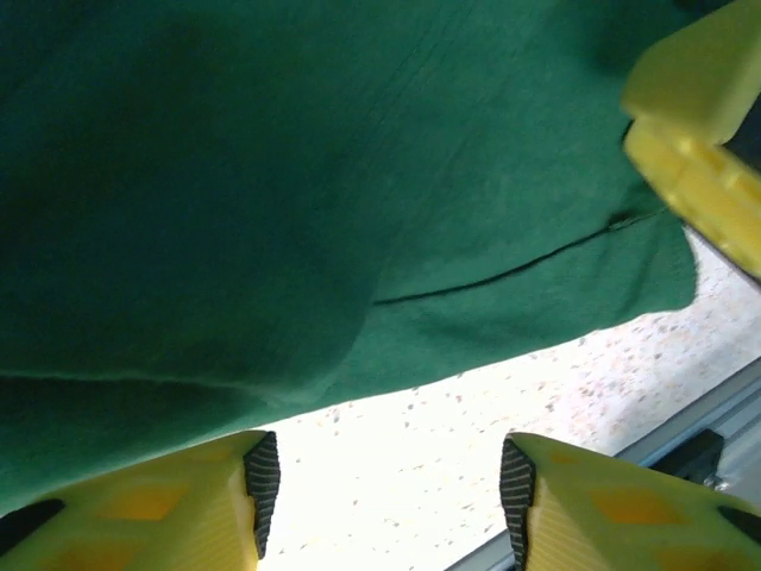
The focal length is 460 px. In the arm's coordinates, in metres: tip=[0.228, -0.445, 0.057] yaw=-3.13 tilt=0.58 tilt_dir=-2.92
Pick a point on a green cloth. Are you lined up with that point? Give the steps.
Green cloth: at (278, 208)
Where the gripper would land: (326, 388)
Offset right in the image: about -0.007 m
Offset up in the image: about 0.045 m
Image right, in the arm's axes = (cos(yaw), sin(yaw)) = (cos(-3.13), sin(-3.13)) = (-1.000, -0.012)
Image up, in the arm's axes = (-sin(yaw), cos(yaw)) = (0.012, -1.000)
Move = offset right * image right + offset up * image up = -0.007 * (-1.000, -0.012) + 0.045 * (0.012, -1.000) = (0.008, -0.045) m
New position = tip + move = (0.228, -0.445) + (0.008, -0.045) = (0.236, -0.490) m
Distance to move = sqrt(0.008^2 + (-0.045)^2) = 0.046 m
Lined up (within 0.02 m)? 0.046 >= 0.02, so no
